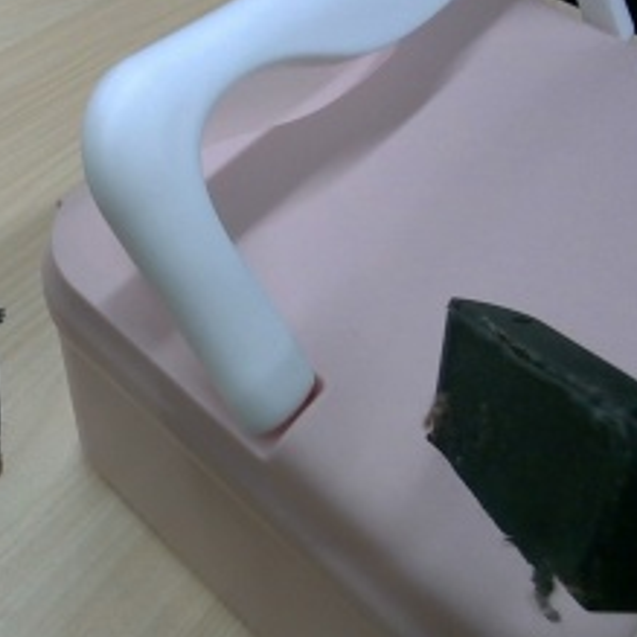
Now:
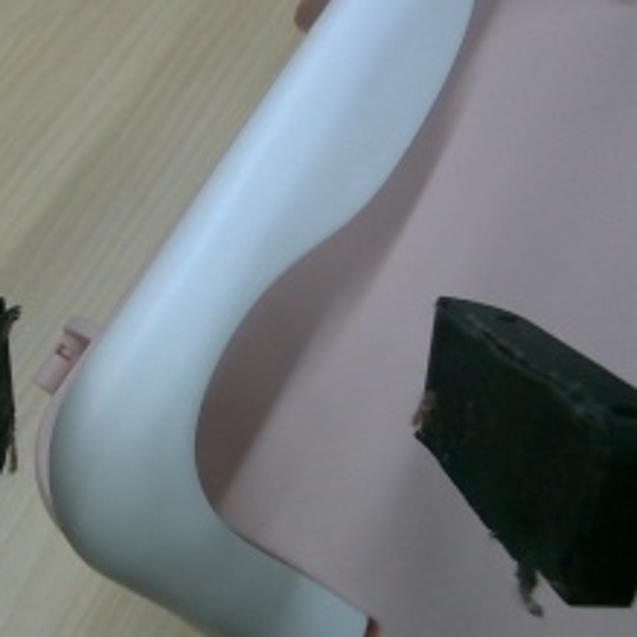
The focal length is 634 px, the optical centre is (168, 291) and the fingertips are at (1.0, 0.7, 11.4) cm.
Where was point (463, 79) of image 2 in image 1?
[450, 65]
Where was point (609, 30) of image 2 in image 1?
[589, 54]
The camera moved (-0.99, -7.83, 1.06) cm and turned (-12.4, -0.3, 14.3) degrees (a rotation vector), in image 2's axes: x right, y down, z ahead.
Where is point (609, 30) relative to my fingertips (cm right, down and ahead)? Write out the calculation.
In image 1: (589, 54)
Lens distortion: small
Without the rotation = (589, 54) rotated by (12.4, 0.3, -14.3) degrees = (551, -236)
Disparity in y = -236 - 30 = -266 px
Pixels from centre = -236 - 291 = -527 px
Depth = (focal length · move down - pixels from centre · move ahead) / disparity = (634 · (-7.83) - (-527) · 1.06) / (-266) = (-4964.22 - (-558.62)) / (-266) = -4405.6 / (-266) = 16.6 cm
Right of the camera ≈ 11.7 cm
Down from the camera ≈ -6.9 cm
Offset = (right, down, depth) - fingertips = (11.7, -6.9, 16.6) - (1.0, 0.7, 11.4) = (10.7, -7.6, 5.2) cm
Between the fingers? no
